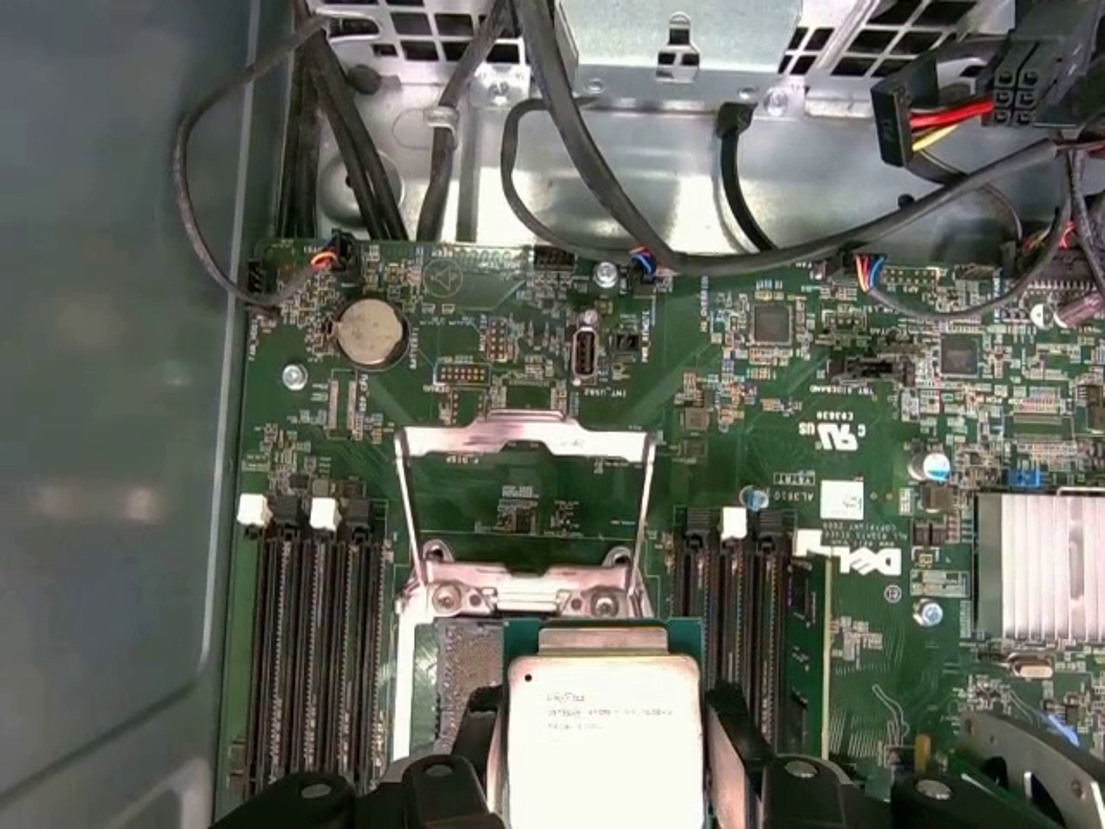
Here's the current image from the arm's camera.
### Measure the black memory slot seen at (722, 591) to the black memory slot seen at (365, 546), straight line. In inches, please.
4.1

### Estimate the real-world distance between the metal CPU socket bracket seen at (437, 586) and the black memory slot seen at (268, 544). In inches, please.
2.1

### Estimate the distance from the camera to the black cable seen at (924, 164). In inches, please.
7.7

